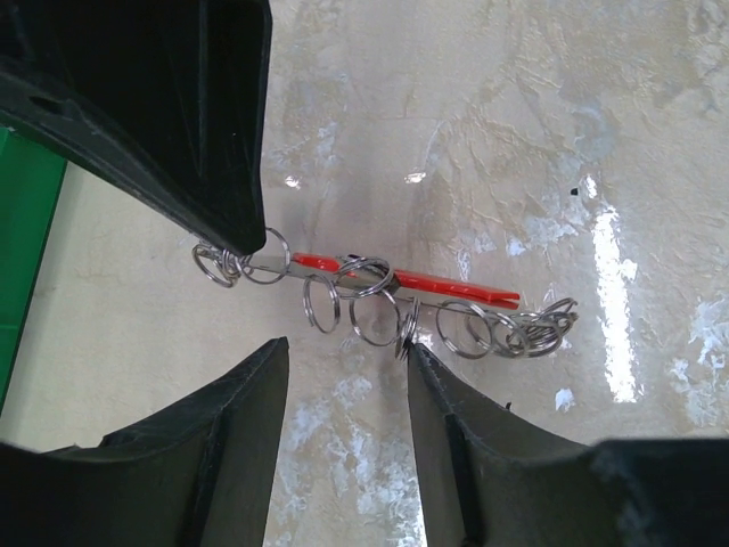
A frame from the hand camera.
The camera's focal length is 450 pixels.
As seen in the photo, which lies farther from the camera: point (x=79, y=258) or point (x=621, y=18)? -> point (x=79, y=258)
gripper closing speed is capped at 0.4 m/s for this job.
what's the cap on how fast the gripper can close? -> the closing speed is capped at 0.4 m/s.
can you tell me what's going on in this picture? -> black gripper fingers are positioned around a thin strip with red parts and a bunch of wire rings, on a shiny worn surface with something green at the left edge.
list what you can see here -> black gripper fingers, metal rings, thin strip with red parts, green object, worn shiny surface
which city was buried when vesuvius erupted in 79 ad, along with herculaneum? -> pompeii was buried along with herculaneum.
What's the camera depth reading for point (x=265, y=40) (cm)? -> 12.7 centimetres
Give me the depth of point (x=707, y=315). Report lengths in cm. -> 19.9 centimetres
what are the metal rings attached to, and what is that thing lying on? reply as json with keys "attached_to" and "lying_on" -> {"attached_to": "a thin strip with red parts", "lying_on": "a shiny, worn surface"}
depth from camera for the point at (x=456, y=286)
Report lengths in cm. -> 22.0 centimetres
